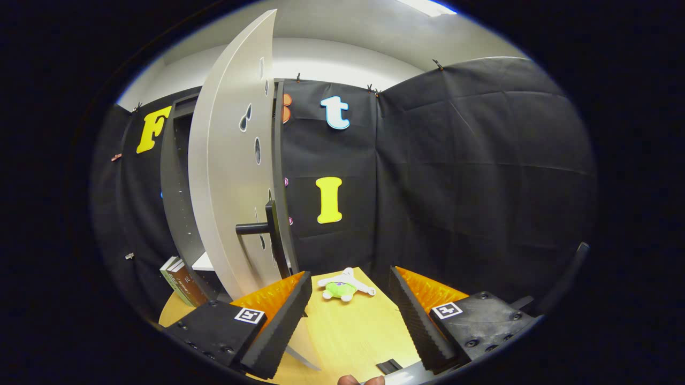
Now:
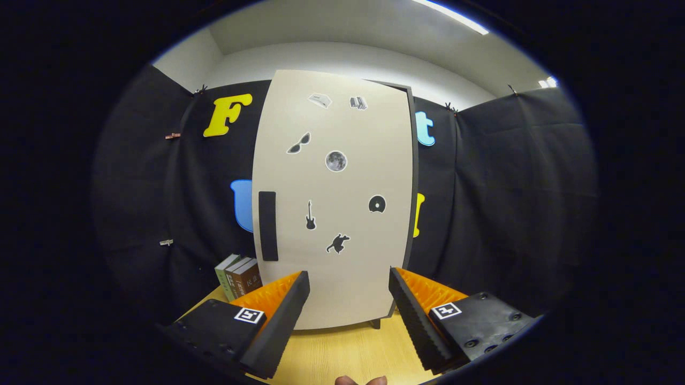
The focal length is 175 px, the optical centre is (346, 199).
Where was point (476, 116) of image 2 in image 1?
[395, 94]
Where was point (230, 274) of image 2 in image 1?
[170, 273]
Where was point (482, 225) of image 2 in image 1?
[408, 204]
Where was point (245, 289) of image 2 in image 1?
[186, 285]
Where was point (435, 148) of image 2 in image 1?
[350, 130]
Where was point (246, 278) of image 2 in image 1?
[183, 275]
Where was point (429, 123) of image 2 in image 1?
[344, 106]
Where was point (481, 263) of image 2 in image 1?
[415, 243]
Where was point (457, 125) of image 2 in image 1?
[378, 106]
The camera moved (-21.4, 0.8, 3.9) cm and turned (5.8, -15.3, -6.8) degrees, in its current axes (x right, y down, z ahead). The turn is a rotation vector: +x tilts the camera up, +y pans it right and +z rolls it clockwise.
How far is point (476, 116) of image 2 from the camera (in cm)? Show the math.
In image 1: (395, 94)
Lens distortion: too large to triangulate
Depth ≈ 74.7 cm
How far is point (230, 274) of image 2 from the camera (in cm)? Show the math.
In image 1: (170, 273)
Lens distortion: too large to triangulate
Depth ≈ 44.2 cm
